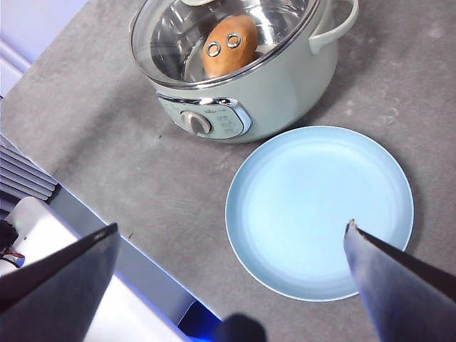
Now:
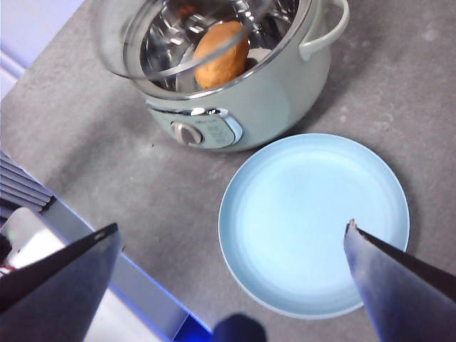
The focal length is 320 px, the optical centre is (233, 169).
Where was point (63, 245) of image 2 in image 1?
[69, 233]
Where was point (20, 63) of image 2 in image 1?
[25, 58]
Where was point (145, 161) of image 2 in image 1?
[152, 152]
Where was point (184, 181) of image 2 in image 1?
[191, 171]
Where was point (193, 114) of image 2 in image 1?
[203, 103]
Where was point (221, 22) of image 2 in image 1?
[231, 16]
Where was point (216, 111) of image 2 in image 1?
[226, 101]
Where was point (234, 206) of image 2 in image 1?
[240, 195]
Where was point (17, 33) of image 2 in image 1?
[23, 28]
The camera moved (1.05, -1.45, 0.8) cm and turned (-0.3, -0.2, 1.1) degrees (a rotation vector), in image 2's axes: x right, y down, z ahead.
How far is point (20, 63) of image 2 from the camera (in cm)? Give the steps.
Same point in image 1: (25, 58)
Lens distortion: small
Without the rotation = (25, 58) rotated by (0.3, 0.2, -1.1) degrees = (24, 60)
Shift in x = 24 - 20 = 4 px, too small to triangulate
Depth ~ 128.5 cm
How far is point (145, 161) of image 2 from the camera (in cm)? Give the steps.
Same point in image 1: (152, 152)
Lens distortion: small
Without the rotation = (152, 152) rotated by (0.3, 0.2, -1.1) degrees = (153, 152)
Shift in y = 152 - 161 = -9 px, too small to triangulate
Depth ~ 49.6 cm
